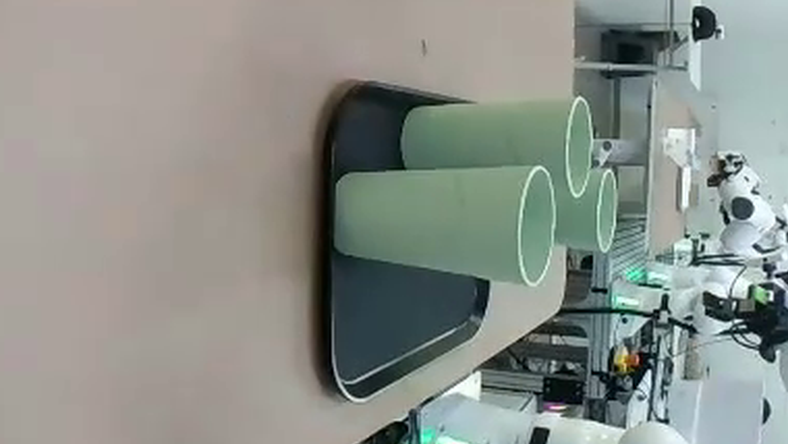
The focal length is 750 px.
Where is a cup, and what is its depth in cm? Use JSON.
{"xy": [471, 223], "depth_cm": 51.4}
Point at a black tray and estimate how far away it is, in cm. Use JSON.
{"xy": [392, 316], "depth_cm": 67.9}
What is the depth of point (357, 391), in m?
0.610
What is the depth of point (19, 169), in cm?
30.7
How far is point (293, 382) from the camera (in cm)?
54.0
